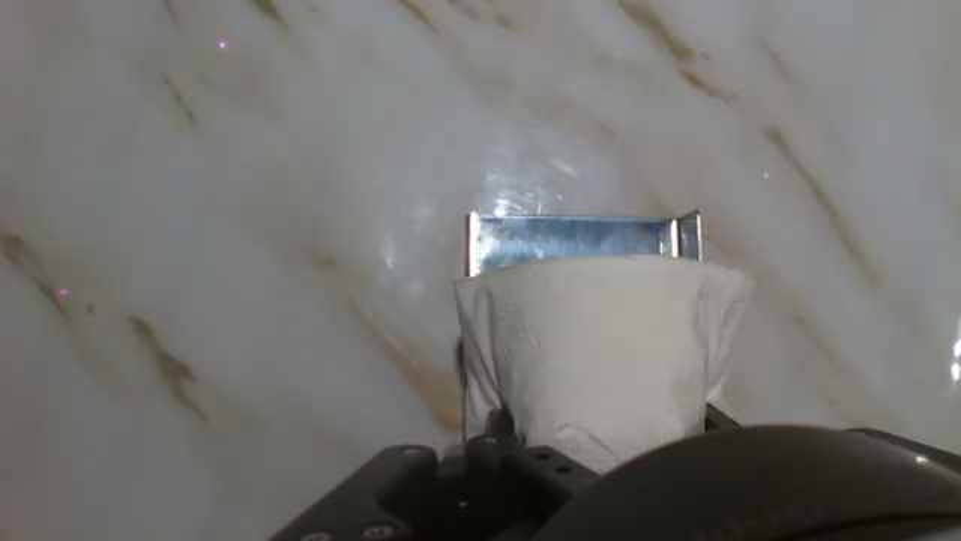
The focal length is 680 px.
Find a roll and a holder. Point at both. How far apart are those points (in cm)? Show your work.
Roll: at (592, 358), depth ≈ 17.1 cm
Holder: at (583, 239), depth ≈ 30.0 cm
Gap in the image plane ≈ 3.9 cm
Depth gap = 30.0 − 17.1 = 12.9 cm
Distance = √(gap in the image plane² + depth gap²) = √(3.9² + 12.9²) = 13.5 cm
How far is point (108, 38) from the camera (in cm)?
31.6
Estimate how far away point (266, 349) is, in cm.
29.9
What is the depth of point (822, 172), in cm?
31.1
